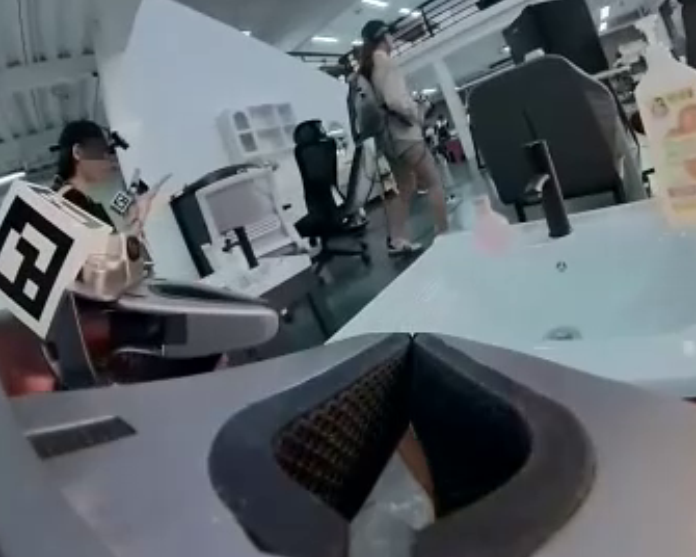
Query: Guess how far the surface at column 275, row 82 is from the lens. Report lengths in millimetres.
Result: It's 3790 mm away.
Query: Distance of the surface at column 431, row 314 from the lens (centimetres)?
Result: Its depth is about 50.3 cm.
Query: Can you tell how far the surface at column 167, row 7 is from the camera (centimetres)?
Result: I'd say 267.0 cm.
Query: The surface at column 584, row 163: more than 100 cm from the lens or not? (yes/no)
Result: No
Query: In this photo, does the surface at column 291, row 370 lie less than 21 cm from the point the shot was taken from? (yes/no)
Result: Yes
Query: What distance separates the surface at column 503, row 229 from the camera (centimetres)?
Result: The camera is 54.8 cm from the surface at column 503, row 229.
